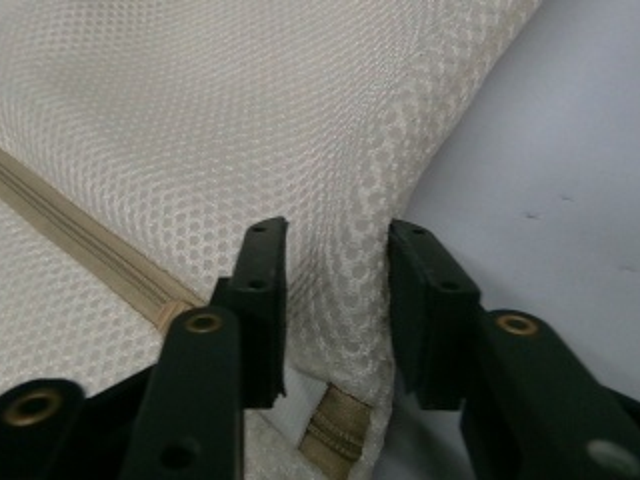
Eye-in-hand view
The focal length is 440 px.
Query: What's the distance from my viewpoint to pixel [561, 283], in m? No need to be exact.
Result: 0.10 m
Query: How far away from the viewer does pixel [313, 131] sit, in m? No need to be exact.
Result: 0.15 m
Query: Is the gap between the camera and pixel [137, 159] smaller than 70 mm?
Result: no
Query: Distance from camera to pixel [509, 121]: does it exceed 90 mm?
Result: yes
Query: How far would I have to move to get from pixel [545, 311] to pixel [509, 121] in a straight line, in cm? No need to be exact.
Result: 5 cm
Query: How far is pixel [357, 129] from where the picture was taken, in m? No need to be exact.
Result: 0.13 m
